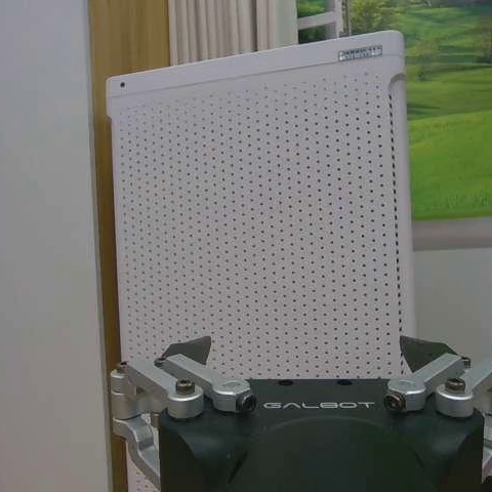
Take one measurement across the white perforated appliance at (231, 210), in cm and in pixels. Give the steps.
Actual size ≈ 53.4 cm
Opposite edges: (115, 216), (409, 203)
Apparent size = √((409 - 115)² + (216 - 203)²) = 294 px
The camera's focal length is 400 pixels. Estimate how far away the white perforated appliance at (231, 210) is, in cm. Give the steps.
Distance = focal length · actual size / apparent size = 400 · 53.4 / 294 = 72.7 cm
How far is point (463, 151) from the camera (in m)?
1.082
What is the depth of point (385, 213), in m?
0.641
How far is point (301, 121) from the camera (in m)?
0.672
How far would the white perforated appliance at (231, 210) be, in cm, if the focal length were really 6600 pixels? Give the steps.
Distance = focal length · actual size / apparent size = 6600 · 53.4 / 294 = 1198.8 cm
